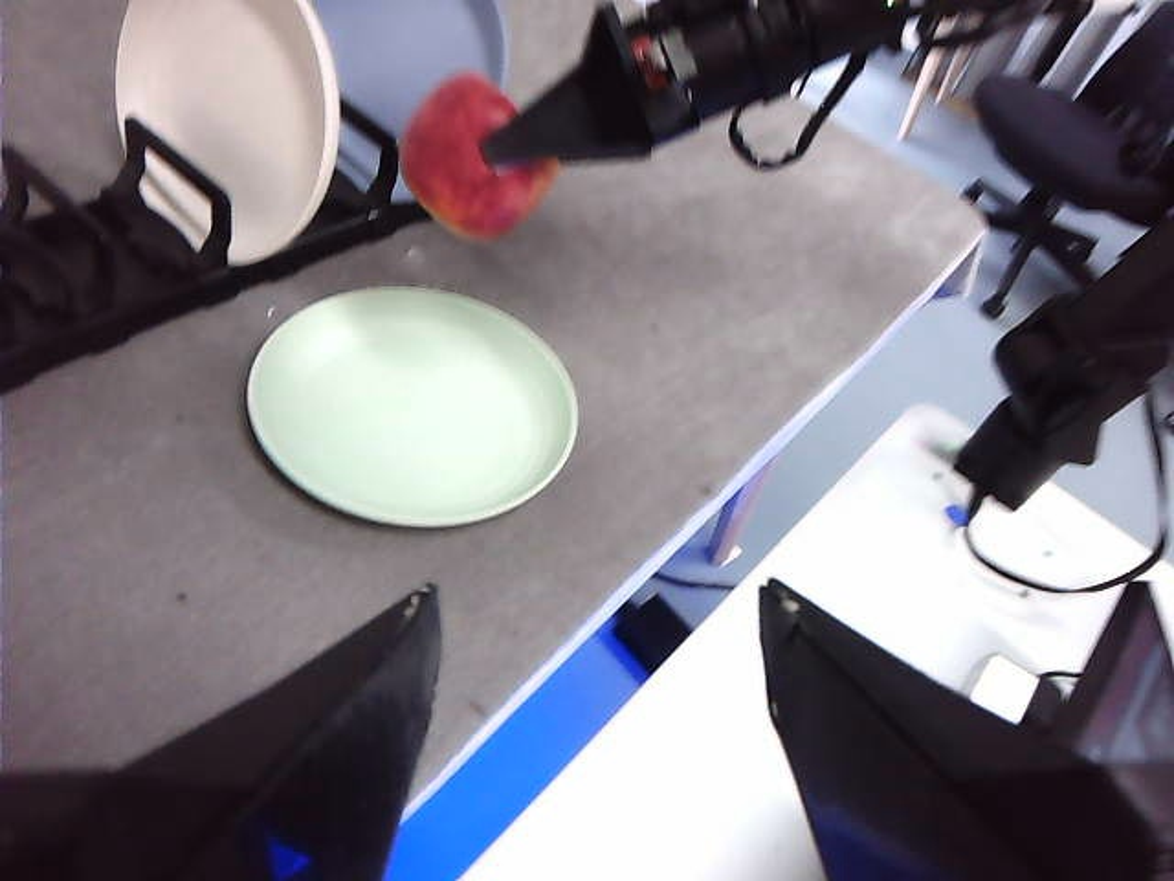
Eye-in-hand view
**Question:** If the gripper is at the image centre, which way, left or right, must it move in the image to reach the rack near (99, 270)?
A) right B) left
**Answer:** B)

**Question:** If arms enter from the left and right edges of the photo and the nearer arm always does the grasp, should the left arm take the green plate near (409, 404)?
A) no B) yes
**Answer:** B)

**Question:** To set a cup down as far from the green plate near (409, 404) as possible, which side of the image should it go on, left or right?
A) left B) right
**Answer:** B)

